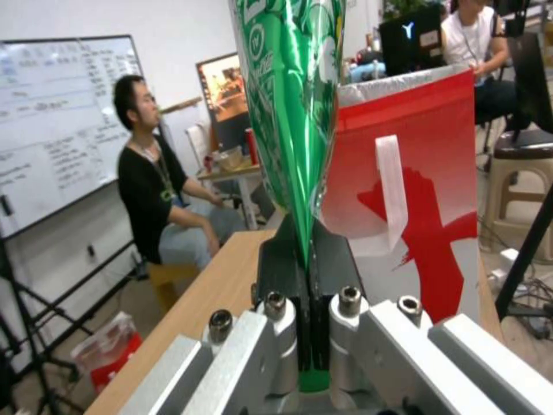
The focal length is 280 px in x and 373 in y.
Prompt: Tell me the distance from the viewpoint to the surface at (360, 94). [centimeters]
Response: about 31.0 centimeters

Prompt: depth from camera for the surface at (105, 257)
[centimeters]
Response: about 252.2 centimeters

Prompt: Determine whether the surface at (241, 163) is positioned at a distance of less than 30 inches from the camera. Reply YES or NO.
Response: NO

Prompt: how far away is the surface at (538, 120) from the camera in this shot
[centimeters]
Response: about 145.6 centimeters

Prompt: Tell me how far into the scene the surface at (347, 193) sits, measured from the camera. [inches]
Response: about 13.8 inches

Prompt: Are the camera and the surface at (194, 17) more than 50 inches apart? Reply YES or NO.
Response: YES

